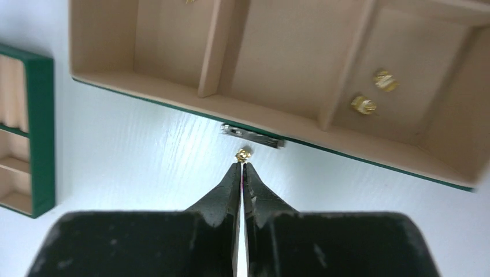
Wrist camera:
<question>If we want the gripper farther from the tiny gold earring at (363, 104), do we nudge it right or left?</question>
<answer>left</answer>
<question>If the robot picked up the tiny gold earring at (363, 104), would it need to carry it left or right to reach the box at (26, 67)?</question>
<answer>left</answer>
